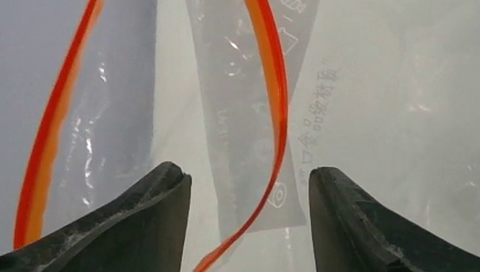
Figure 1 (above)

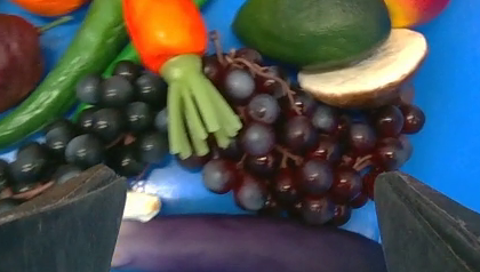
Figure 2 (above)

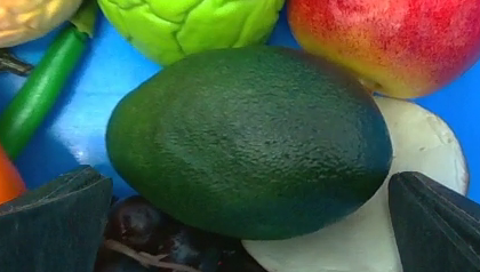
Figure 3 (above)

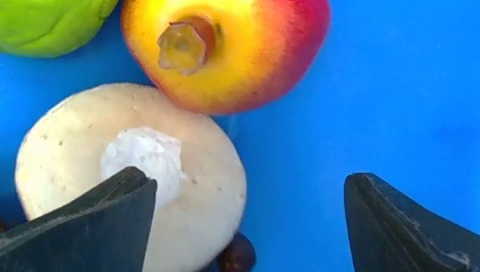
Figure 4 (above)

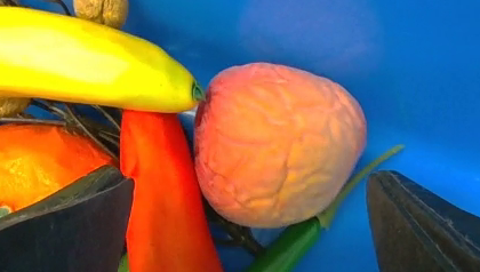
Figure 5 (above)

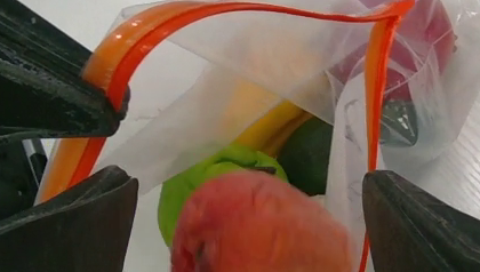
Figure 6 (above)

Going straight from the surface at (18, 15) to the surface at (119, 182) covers 0.053 m.
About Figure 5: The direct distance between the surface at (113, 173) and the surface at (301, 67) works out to 0.088 m.
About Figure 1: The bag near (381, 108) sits 0.371 m from the camera.
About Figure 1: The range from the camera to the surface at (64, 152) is 0.670 m.
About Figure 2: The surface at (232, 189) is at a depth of 0.280 m.
